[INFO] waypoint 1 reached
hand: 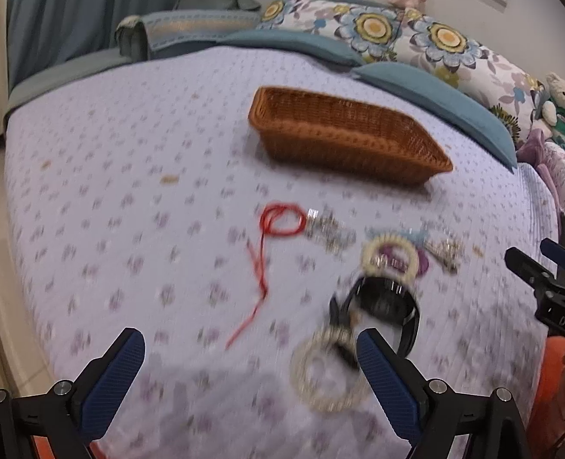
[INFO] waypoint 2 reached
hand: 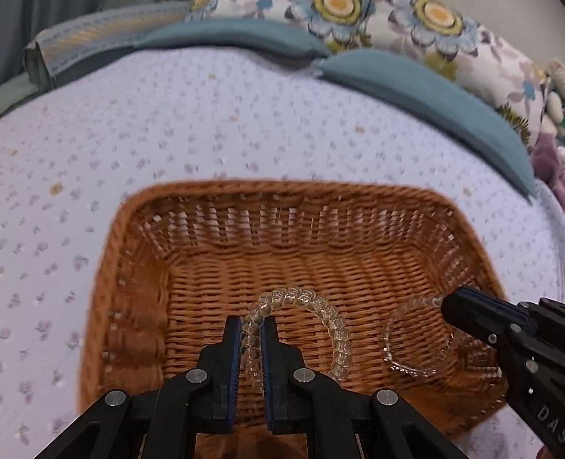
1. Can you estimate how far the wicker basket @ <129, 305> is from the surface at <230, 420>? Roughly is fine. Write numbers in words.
Ten centimetres.
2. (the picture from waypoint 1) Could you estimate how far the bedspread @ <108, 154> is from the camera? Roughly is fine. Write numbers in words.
Twenty-nine centimetres.
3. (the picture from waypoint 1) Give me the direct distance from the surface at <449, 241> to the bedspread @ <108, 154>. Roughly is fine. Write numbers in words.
Forty-six centimetres.
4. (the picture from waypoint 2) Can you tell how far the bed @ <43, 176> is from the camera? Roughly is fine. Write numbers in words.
Twenty-four centimetres.
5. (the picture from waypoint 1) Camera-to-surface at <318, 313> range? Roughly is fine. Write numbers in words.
Nineteen centimetres.
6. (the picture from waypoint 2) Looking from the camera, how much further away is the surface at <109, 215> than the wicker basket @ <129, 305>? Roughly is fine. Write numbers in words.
Nine centimetres.
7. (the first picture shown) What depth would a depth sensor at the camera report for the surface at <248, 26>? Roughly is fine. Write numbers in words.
One hundred nine centimetres.
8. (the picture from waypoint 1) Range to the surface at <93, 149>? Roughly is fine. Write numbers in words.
Thirty centimetres.
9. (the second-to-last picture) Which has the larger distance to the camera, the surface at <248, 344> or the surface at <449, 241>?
The surface at <449, 241>.
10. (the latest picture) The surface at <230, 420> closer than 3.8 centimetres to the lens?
No.
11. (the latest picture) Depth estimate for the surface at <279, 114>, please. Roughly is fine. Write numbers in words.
Forty-four centimetres.
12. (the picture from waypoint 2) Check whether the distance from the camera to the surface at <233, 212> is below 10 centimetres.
No.
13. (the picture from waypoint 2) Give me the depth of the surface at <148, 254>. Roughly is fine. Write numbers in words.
Sixteen centimetres.
